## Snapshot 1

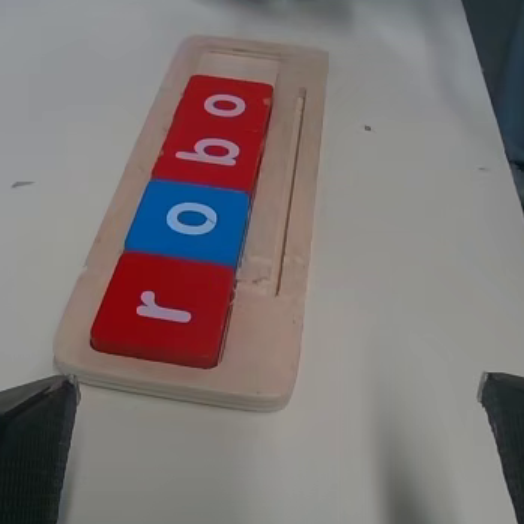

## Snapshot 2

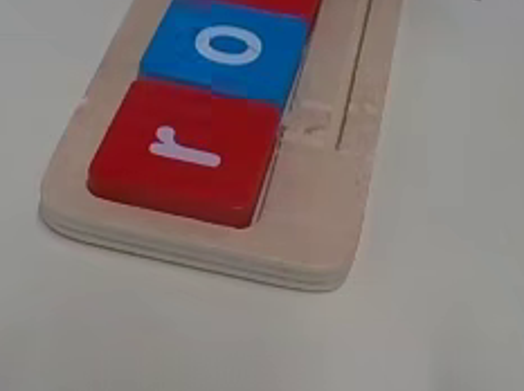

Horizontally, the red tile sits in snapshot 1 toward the left.
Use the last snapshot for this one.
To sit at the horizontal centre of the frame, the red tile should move right.
